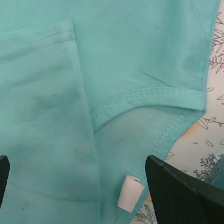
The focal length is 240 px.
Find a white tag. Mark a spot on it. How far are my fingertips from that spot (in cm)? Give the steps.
Where the fingertips would meet: at (76, 161), depth: about 14.9 cm
White tag: at (130, 193), depth: about 19.5 cm
Forward = object depth - fingertip depth = 19.5 - 14.9 = 4.6 cm
Right of the fingertips: about 4.4 cm
Down from the fingertips: about 3.2 cm
Total distance = sqrt(forward^2 + right^2 + down^2) = sqrt(4.6^2 + 4.4^2 + 3.2^2) = 7.1 cm
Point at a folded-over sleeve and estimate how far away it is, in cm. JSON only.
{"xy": [6, 103], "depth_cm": 19.7}
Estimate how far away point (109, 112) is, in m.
0.194
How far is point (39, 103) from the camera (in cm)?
19.5
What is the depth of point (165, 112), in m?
0.190
